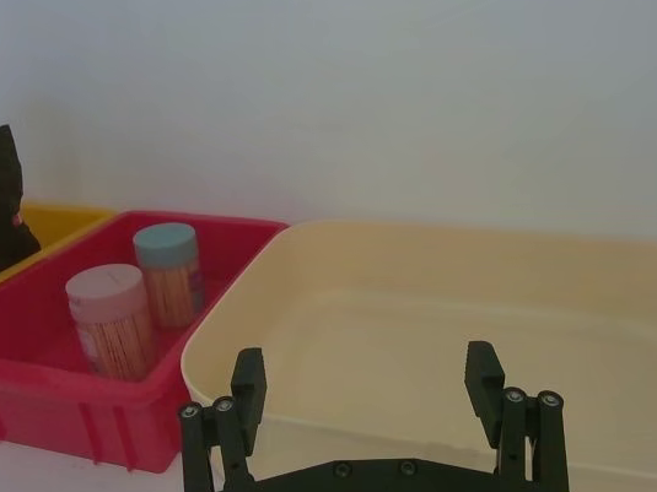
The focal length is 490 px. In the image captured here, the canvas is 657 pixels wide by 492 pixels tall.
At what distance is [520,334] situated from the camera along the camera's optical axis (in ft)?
1.356

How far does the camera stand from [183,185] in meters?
0.492

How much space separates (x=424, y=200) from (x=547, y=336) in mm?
159

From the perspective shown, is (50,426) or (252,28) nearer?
(50,426)

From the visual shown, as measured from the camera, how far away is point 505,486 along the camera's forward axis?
104mm

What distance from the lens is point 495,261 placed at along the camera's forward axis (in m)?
0.427

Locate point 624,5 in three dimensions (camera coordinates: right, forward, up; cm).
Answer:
(21.2, 34.0, 17.3)

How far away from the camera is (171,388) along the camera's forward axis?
10.66 inches

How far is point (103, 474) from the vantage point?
0.294 metres

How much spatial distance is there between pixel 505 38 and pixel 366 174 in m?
0.156

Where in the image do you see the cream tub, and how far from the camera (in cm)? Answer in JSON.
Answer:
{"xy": [467, 291], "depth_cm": 44.3}

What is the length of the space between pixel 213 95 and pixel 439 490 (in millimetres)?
412

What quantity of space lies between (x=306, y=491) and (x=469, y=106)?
1.164 ft

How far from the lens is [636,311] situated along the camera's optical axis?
0.411m

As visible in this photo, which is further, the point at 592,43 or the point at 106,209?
the point at 106,209

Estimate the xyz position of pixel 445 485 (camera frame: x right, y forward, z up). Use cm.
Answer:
(2.6, 10.6, -5.3)

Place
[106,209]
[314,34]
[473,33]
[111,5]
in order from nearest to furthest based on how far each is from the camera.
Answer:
[473,33]
[314,34]
[111,5]
[106,209]

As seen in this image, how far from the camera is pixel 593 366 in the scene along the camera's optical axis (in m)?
0.374
